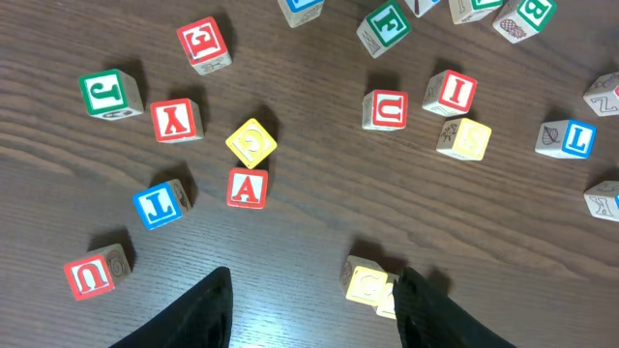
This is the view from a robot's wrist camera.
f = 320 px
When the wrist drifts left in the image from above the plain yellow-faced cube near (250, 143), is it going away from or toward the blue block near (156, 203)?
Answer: Toward
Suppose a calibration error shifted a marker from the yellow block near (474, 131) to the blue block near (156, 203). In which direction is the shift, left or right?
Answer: Left
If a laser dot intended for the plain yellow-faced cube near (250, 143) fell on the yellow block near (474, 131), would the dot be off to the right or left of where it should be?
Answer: Right
